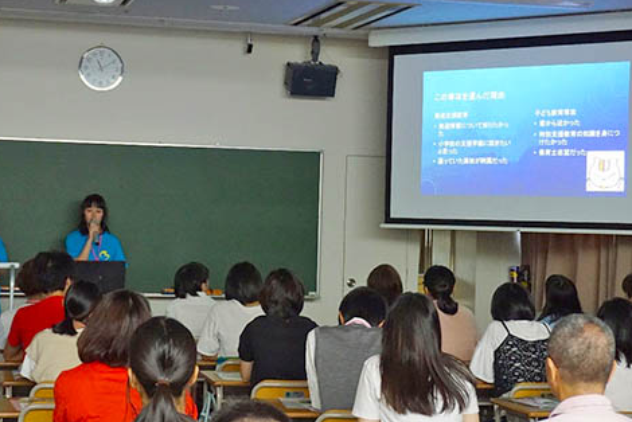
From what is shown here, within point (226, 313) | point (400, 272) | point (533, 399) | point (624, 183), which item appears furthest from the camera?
point (400, 272)

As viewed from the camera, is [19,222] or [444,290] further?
[19,222]

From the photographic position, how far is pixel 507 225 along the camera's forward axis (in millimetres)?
8628

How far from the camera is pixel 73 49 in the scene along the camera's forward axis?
9.04 metres

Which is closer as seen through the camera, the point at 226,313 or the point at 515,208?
the point at 226,313

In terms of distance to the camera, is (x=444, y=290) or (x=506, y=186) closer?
(x=444, y=290)

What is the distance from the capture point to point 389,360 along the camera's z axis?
388 centimetres

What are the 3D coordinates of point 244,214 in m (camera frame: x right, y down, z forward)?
(-0.62, 0.03, 9.46)

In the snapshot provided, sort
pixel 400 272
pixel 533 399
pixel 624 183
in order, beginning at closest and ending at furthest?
pixel 533 399 → pixel 624 183 → pixel 400 272

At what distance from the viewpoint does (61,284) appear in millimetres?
5824

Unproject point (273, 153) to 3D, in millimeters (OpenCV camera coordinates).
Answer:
(-365, -492, 9520)

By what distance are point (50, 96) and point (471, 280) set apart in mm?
4218

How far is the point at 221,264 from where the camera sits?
370 inches

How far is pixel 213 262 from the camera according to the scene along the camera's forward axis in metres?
9.38

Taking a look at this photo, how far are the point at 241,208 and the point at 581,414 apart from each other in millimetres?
7006

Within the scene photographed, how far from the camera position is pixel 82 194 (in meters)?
9.03

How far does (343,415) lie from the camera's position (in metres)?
4.45

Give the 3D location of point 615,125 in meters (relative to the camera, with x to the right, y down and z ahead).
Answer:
(2.19, -0.63, 8.16)

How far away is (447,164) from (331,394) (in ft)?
14.3

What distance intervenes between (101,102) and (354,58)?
2.24 m

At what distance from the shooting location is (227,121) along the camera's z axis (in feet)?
30.9

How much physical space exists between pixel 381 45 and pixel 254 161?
147 centimetres

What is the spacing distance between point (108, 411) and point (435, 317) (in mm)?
1176
